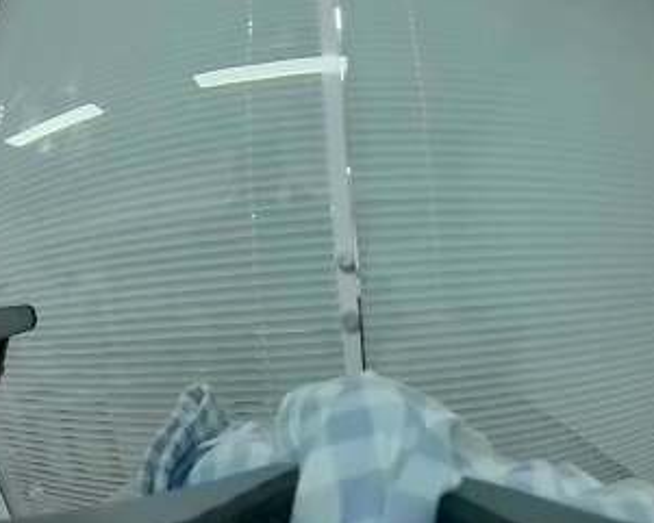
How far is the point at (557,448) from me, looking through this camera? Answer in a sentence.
As far as I can tell, the point at (557,448) is 0.552 m from the camera.
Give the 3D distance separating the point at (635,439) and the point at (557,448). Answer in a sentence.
Measured point to point, the point at (635,439) and the point at (557,448) are 0.255 m apart.
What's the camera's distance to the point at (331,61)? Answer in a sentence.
Along the camera's viewing axis, the point at (331,61) is 0.616 m out.
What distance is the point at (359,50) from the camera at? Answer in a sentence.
The estimated depth of the point at (359,50) from the camera is 0.630 m.
